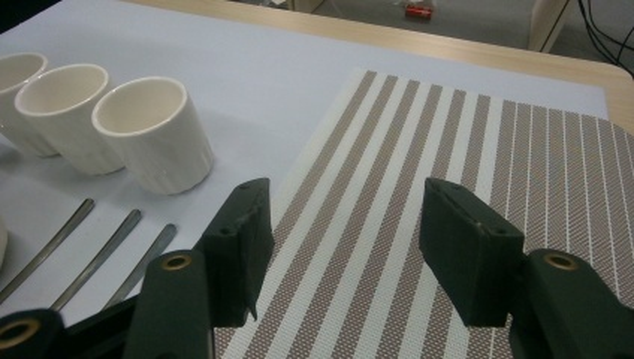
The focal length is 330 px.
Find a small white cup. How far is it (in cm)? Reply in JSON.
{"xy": [171, 145], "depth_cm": 21.8}
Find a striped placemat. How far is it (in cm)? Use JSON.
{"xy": [355, 302], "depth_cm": 19.7}
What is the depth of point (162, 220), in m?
0.241
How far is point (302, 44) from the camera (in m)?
0.384
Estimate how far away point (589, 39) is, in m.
1.564
